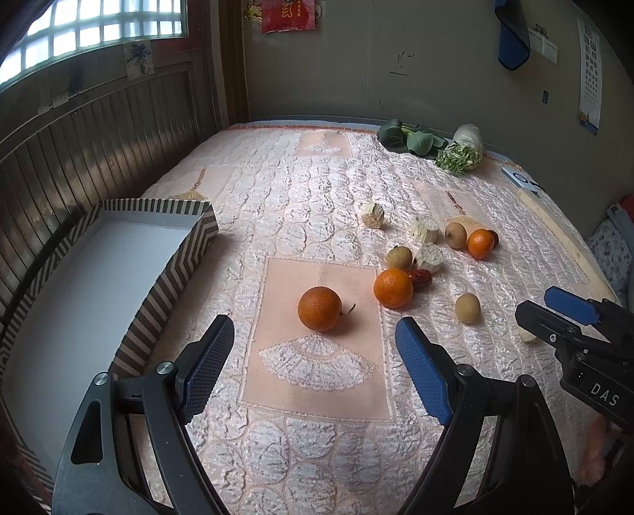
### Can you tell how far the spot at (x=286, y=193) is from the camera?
Around 308 millimetres

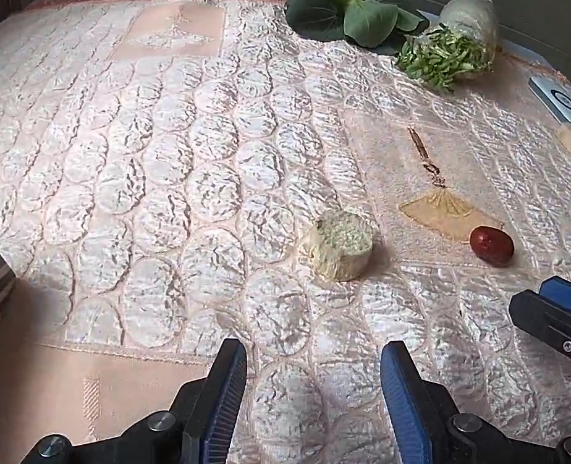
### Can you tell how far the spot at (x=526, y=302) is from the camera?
Around 145 millimetres

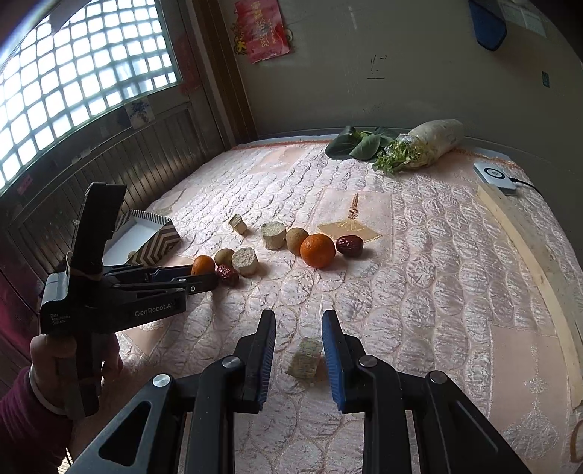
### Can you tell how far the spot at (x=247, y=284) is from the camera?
Around 230 millimetres

